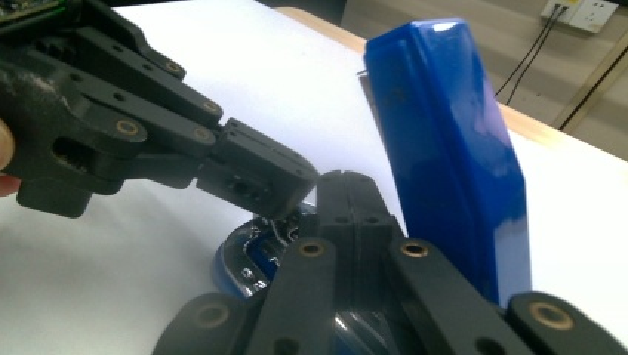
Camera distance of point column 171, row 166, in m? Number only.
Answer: 0.093
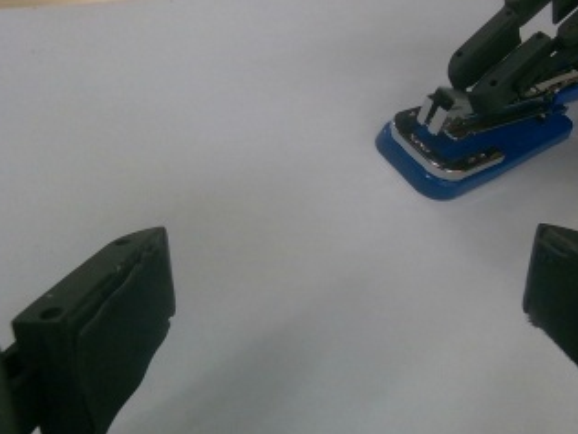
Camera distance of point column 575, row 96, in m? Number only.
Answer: 0.244
